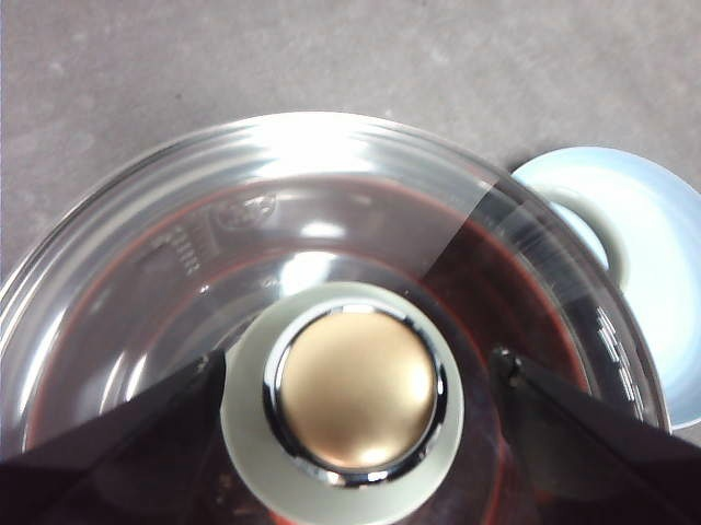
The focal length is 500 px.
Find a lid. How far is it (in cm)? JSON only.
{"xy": [264, 237], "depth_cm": 22.7}
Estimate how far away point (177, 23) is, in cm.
40.3
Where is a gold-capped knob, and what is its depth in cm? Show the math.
Location: (358, 372)
Opposite edges: (279, 391), (435, 391)
Apparent span = 435 - 279 = 156 px
Real span ≈ 4.0 cm
Distance from the camera = focal length * real span / apparent span = 500 * 4.0 / 156 = 12.8 cm
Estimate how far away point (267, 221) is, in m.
0.224
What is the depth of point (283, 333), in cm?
13.5
